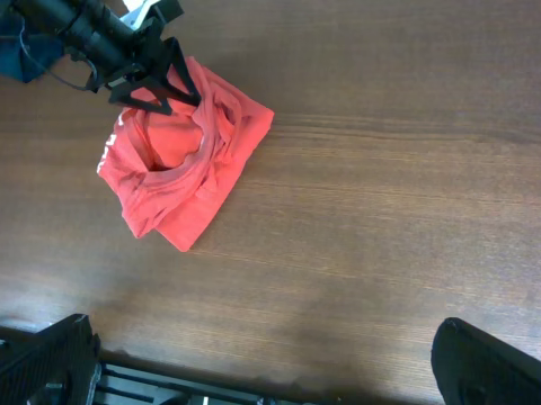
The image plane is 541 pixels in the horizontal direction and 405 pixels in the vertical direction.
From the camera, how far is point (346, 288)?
439mm

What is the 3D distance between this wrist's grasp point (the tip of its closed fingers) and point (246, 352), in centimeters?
38.2

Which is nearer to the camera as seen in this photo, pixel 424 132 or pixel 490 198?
pixel 490 198

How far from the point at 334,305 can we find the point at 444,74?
32.7 cm

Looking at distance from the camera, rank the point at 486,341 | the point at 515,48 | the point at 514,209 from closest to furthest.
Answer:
the point at 486,341 → the point at 514,209 → the point at 515,48

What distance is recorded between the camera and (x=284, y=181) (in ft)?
1.604

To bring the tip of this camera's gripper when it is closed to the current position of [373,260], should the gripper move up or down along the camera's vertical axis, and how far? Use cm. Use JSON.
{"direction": "down", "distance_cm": 3.5}

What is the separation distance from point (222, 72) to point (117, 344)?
16.41 inches

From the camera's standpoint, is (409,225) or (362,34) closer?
(409,225)

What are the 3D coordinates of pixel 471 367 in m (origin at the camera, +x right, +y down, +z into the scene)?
(0.044, 0.036, 0.080)

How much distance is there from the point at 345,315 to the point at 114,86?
0.370 metres

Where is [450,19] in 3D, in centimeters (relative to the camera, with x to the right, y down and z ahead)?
(24.1, -24.6, 49.1)

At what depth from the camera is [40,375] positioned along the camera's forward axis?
0.072 m

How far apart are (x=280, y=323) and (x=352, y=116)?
28.3cm

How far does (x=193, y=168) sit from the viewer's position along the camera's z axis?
44.7 cm

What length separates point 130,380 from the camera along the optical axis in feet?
1.478

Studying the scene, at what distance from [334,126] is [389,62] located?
0.381 feet

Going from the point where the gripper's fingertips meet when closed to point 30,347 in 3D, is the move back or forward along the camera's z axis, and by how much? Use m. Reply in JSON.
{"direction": "back", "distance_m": 0.023}

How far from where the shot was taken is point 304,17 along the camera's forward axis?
1.785ft

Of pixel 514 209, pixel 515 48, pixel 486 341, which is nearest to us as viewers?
pixel 486 341

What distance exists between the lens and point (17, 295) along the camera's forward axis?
1.771ft

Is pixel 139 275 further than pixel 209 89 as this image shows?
Yes

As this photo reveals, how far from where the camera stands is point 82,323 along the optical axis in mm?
90

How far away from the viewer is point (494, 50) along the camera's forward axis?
46.8 cm

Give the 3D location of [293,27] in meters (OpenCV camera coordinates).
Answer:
(0.034, -0.262, 0.544)

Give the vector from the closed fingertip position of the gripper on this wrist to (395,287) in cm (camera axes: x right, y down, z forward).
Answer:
(14.7, 6.4, 33.3)

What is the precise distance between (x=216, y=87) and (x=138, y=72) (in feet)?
0.422
